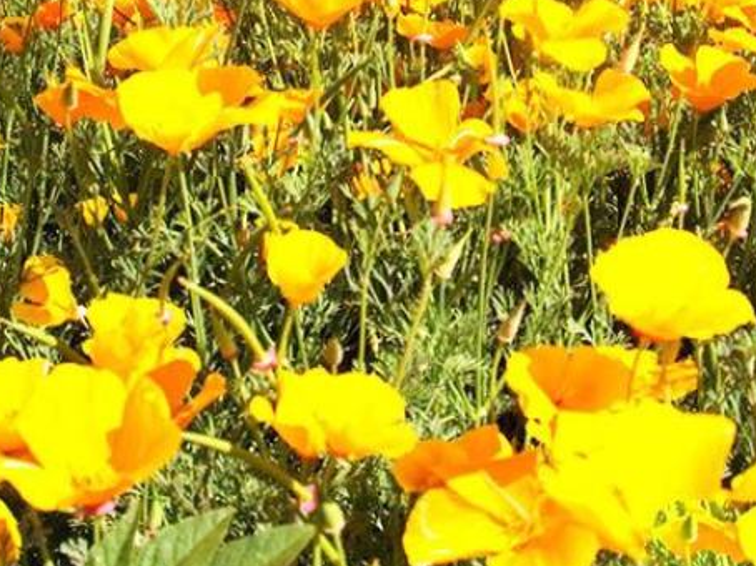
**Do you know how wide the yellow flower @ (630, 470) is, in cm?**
6.1 cm.

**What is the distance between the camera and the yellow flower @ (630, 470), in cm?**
63.8 cm.

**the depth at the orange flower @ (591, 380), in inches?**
27.9 in.

